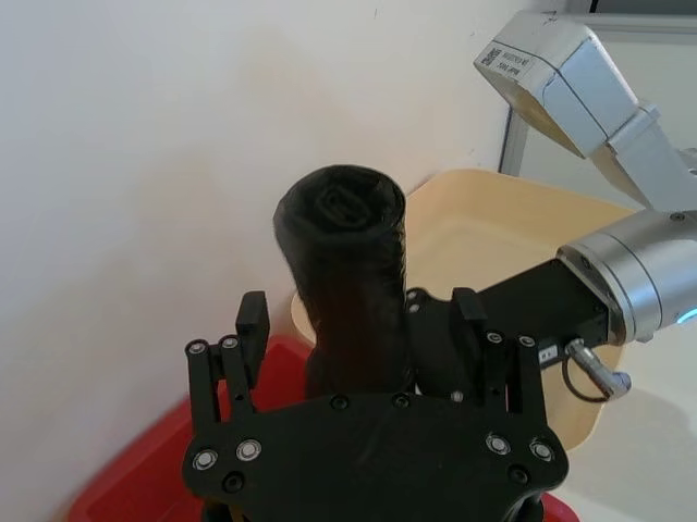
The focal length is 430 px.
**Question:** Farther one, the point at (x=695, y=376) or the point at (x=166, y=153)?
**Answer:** point at (x=695, y=376)

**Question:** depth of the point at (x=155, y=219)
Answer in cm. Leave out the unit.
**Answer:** 23.9

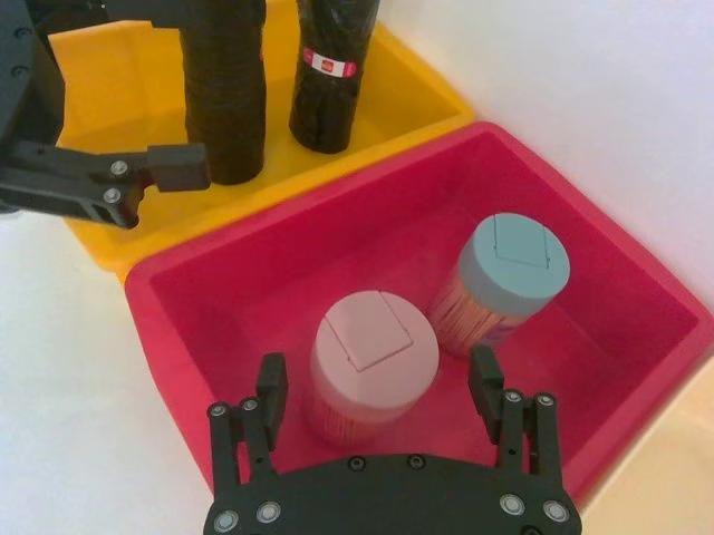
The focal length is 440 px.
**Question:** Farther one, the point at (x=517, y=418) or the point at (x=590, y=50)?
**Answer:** point at (x=590, y=50)

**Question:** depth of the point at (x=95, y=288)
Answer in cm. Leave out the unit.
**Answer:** 24.9

